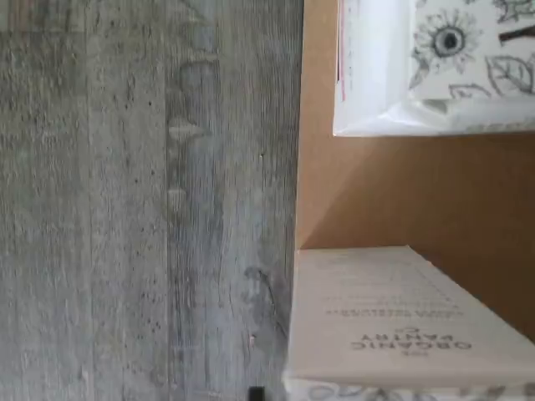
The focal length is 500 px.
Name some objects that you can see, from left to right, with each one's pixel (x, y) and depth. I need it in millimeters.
1. white floral package: [385, 323], 151 mm
2. white floral package: [405, 67], 111 mm
3. brown cardboard box: [466, 205], 289 mm

